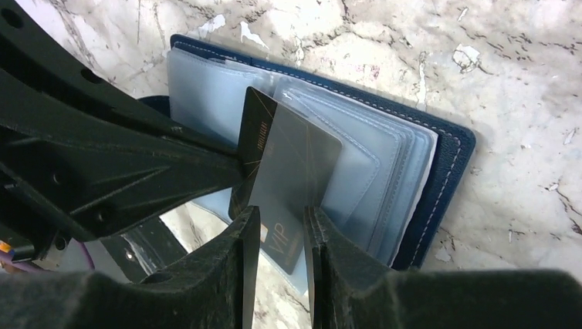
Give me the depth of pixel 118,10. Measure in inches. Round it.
9

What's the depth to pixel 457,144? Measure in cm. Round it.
11

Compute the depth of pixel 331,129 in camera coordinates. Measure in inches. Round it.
5

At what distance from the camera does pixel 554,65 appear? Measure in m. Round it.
0.09

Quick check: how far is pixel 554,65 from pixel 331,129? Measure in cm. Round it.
7

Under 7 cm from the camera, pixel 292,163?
No

